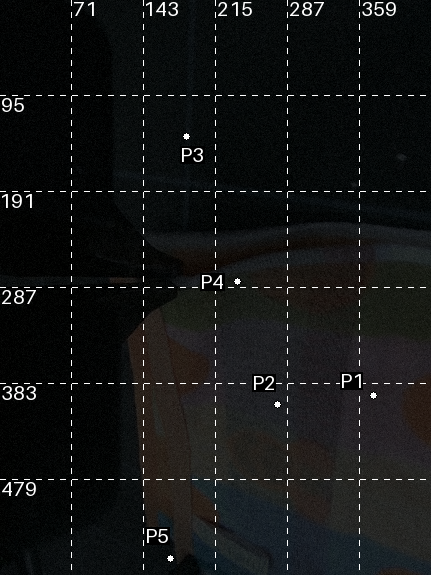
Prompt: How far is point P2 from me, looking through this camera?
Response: Approx. 0.172m

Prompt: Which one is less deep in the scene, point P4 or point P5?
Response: Point P4

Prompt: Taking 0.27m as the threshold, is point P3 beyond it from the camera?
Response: No

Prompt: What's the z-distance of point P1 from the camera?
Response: Approx. 0.150m

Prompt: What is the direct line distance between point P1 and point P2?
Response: Approx. 0.044m

